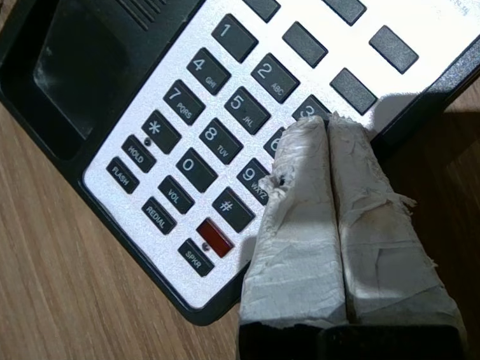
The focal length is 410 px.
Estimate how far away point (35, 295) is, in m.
0.223
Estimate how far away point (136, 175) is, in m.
0.166
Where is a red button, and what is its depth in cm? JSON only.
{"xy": [210, 233], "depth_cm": 16.0}
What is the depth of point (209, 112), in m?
0.152
